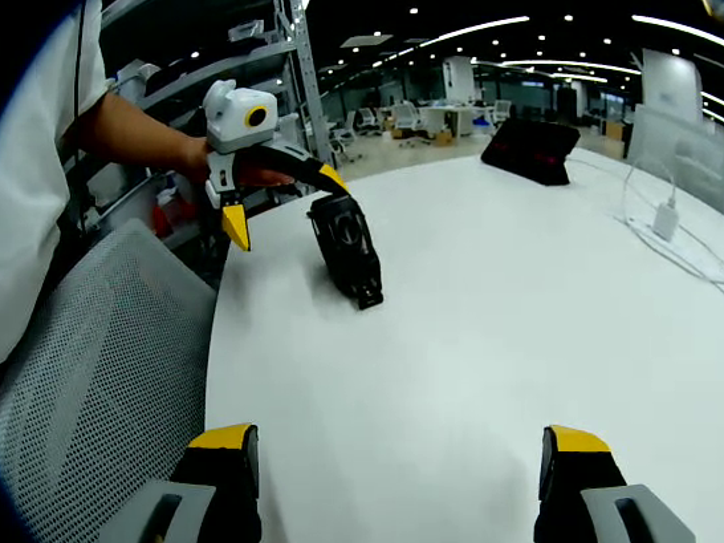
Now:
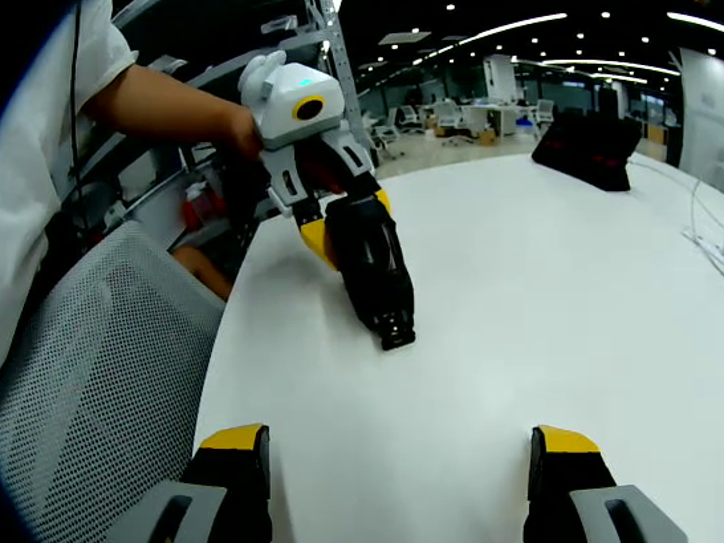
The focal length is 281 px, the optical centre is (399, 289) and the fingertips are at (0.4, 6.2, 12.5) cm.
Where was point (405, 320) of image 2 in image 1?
[376, 288]
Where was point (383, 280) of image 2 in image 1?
[359, 257]
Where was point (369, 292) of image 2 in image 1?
[348, 267]
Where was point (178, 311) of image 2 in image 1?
[177, 300]
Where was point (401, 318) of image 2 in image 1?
[371, 284]
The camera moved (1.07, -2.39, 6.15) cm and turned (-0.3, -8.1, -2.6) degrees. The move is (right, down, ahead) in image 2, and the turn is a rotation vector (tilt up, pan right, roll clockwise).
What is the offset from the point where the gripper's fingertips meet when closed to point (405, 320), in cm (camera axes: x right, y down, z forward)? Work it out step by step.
Match in image 1: (376, 288)
Lens distortion: small
With the camera's turn undone = (376, 288) rotated by (0.3, 8.1, 2.6) degrees = (416, 286)
Disparity in y = 286 - 320 = -34 px
Pixels from centre = 286 - 289 = -3 px
Depth = (focal length * move down - pixels from centre * move ahead) / disparity = (281 * (-2.39) - (-3) * 6.15) / (-34) = (-671.59 - (-18.45)) / (-34) = -653.14 / (-34) = 19.2 cm
Right of the camera = (x - centre x) * depth / focal length = (405 - 399) * 19.2 / 281 = 0.4 cm
Down from the camera = (y - centre y) * depth / focal length = (320 - 289) * 19.2 / 281 = 2.1 cm
From the fingertips = (right, down, depth) - fingertips = (0.4, 2.1, 19.2) - (0.4, 6.2, 12.5) = (0.0, -4.1, 6.7) cm
Between the fingers? no
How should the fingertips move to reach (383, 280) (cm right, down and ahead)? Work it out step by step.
Match in image 1: (359, 257)
Lens distortion: small
With the camera's turn undone = (359, 257) rotated by (0.3, 8.1, 2.6) degrees = (400, 255)
Disparity in y = 255 - 280 = -25 px
Pixels from centre = 255 - 289 = -34 px
Depth = (focal length * move down - pixels from centre * move ahead) / disparity = (281 * (-2.39) - (-34) * 6.15) / (-25) = (-671.59 - (-209.1)) / (-25) = -462.49 / (-25) = 18.5 cm
Right of the camera = (x - centre x) * depth / focal length = (383 - 399) * 18.5 / 281 = -1.1 cm
Down from the camera = (y - centre y) * depth / focal length = (280 - 289) * 18.5 / 281 = -0.6 cm
From the fingertips = (right, down, depth) - fingertips = (-1.1, -0.6, 18.5) - (0.4, 6.2, 12.5) = (-1.5, -6.8, 6.0) cm
Between the fingers? no
